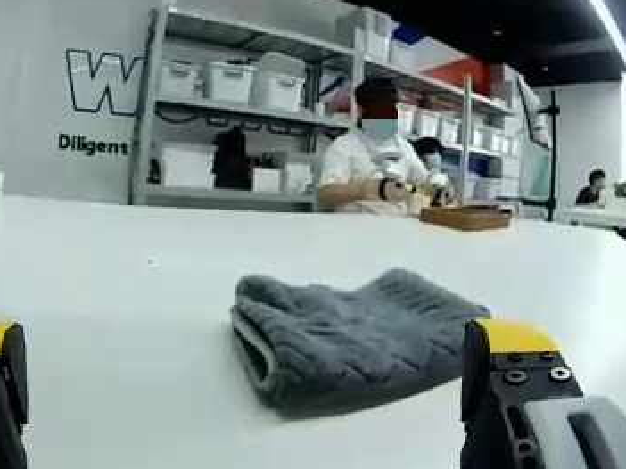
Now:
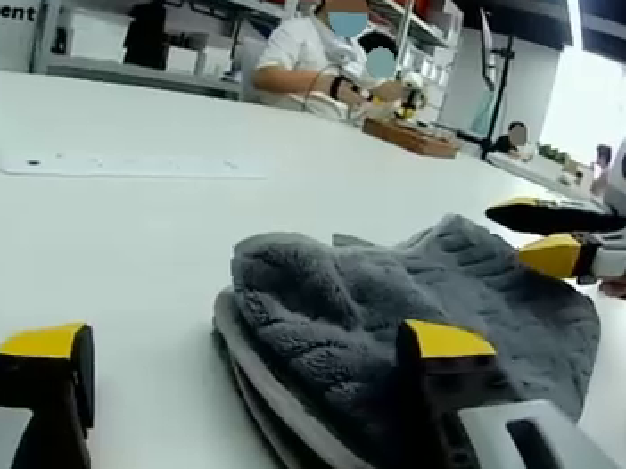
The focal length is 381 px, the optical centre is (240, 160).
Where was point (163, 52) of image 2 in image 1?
[248, 174]
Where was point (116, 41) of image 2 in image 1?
[205, 169]
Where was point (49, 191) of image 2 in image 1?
[159, 274]
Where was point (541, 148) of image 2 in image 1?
[617, 189]
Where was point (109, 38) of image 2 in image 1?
[198, 166]
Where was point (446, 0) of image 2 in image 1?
[505, 68]
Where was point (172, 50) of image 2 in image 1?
[256, 171]
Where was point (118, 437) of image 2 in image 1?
[182, 345]
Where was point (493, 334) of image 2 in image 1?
[373, 322]
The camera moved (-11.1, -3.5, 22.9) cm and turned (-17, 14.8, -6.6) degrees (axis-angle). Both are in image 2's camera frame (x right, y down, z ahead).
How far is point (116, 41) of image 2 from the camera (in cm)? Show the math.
Same point in image 1: (205, 169)
Lens distortion: too large to triangulate
Depth by eye ~ 219.2 cm
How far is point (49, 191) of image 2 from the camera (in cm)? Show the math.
Same point in image 1: (159, 274)
Lens distortion: too large to triangulate
Depth by eye ~ 26.7 cm
